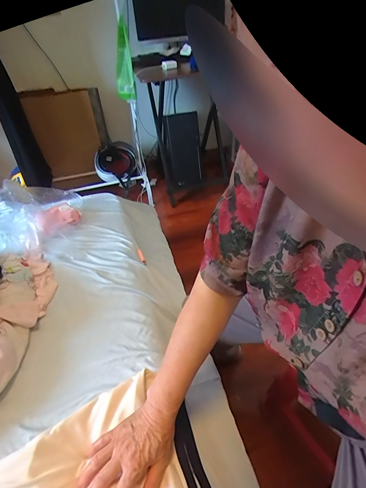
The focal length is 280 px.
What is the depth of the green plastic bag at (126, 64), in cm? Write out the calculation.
Edge pixels: (120, 15), (130, 101)
Actual size ≈ 42.7 cm
Apparent size = √((130 − 120)² + (101 − 15)²) = 87 px
Distance from the camera = focal length × actual size ÷ apparent size = 280 × 42.7 ÷ 87 = 137.4 cm
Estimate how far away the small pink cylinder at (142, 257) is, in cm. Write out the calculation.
Edge pixels: (138, 247), (144, 264)
Actual size ≈ 5.4 cm
Apparent size = √((144 − 138)² + (264 − 247)²) = 18 px
Distance from the camera = focal length × actual size ÷ apparent size = 280 × 5.4 ÷ 18 = 84.0 cm
